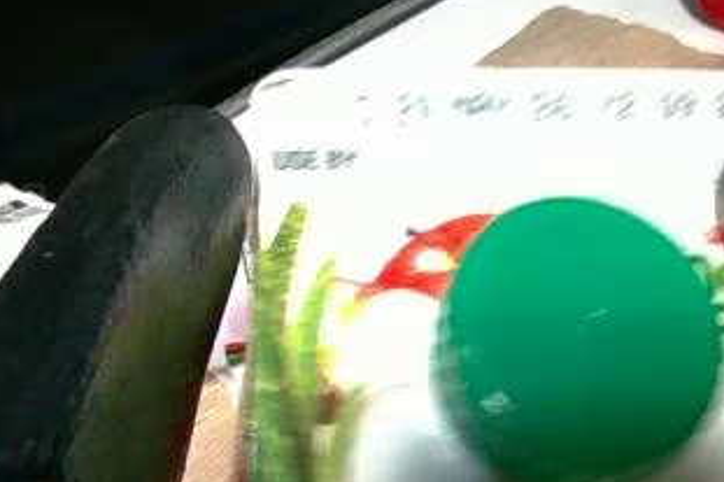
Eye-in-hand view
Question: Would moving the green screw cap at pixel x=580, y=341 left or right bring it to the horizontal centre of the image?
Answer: left

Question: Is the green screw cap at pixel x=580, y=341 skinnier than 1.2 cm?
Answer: no

